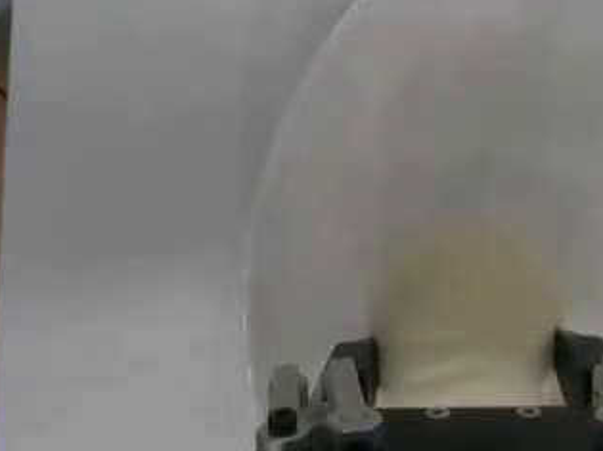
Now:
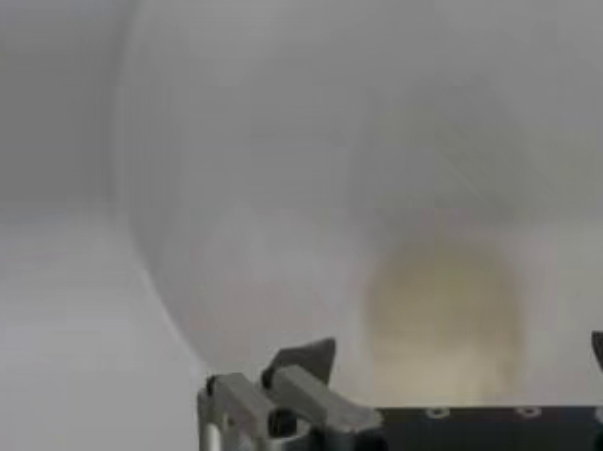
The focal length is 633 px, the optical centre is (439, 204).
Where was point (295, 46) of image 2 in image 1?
[460, 152]
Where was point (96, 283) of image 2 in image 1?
[195, 421]
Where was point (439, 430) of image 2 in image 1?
on the gripper
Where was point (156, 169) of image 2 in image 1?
[283, 297]
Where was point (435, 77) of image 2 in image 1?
out of view
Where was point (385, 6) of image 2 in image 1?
[571, 109]
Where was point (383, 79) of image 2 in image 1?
[558, 196]
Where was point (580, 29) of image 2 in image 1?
out of view
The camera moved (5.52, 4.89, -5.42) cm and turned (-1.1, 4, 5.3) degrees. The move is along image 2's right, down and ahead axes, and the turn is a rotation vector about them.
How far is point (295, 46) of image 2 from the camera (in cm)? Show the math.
In image 1: (460, 152)
Lens distortion: small
With the camera's turn undone = (460, 152) rotated by (1.1, -4, -5.3) degrees = (410, 140)
Parallax in x = 410 - 295 = 115 px
Pixels from centre = 410 - 439 = -29 px
Depth = (focal length * move right - pixels from centre * move ahead) / parallax = (633 * 5.52 - (-29) * (-5.42)) / 115 = (3494.16 - 157.18) / 115 = 3336.98 / 115 = 29.0 cm
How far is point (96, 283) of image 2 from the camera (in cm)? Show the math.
In image 1: (195, 421)
Lens distortion: small
With the camera's turn undone = (195, 421) rotated by (1.1, -4, -5.3) degrees = (166, 438)
Parallax in y = 438 - 283 = 155 px
Pixels from centre = 438 - 204 = 234 px
Depth = (focal length * move down - pixels from centre * move ahead) / parallax = (633 * 4.89 - 234 * (-5.42)) / 155 = (3095.37 - (-1268.28)) / 155 = 4363.65 / 155 = 28.2 cm
